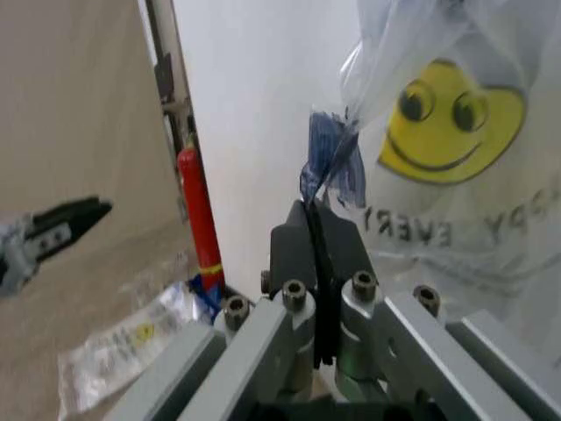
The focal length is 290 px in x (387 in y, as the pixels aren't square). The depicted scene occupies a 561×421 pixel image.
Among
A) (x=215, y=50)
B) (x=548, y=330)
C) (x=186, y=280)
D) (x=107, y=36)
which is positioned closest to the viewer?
(x=548, y=330)

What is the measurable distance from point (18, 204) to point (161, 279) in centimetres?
110.6

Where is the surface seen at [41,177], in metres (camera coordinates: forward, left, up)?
(1.679, 1.408, 0.157)

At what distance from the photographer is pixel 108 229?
1.882 m

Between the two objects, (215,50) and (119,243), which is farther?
(119,243)

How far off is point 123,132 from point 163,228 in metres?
0.550

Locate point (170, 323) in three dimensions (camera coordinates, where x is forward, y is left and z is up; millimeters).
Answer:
(973, 368, -284)

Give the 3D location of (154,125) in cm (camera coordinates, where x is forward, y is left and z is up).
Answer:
(199.5, 86.4, 45.8)

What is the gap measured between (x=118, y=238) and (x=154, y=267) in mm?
732

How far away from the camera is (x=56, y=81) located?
1.654 metres

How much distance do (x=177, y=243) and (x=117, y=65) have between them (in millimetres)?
987

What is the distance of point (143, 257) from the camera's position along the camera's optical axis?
1.557 meters

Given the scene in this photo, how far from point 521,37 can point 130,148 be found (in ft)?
6.793

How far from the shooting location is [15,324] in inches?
46.61

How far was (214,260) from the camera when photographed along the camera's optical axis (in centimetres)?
105.4

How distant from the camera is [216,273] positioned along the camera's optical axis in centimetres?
105.7

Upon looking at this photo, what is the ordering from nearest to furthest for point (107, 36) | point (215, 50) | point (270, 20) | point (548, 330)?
point (548, 330) → point (270, 20) → point (215, 50) → point (107, 36)

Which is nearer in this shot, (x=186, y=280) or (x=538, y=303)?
(x=538, y=303)

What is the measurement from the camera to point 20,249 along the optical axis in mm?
215

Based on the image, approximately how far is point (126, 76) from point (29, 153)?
0.649 metres

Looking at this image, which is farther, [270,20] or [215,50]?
[215,50]

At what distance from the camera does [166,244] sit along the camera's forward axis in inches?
64.70

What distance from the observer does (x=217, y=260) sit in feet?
3.456
